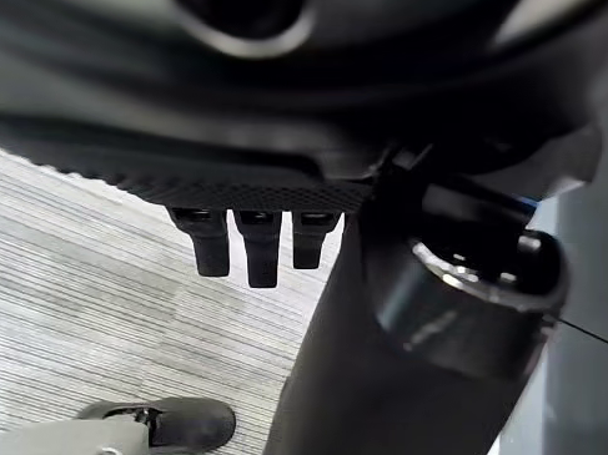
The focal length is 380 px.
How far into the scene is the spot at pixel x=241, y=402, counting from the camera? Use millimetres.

560

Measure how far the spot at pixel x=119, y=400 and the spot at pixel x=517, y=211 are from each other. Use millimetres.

583

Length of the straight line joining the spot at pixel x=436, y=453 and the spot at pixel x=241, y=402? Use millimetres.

534

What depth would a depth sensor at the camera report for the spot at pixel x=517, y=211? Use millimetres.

79

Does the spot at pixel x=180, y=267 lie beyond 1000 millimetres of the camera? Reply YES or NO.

NO

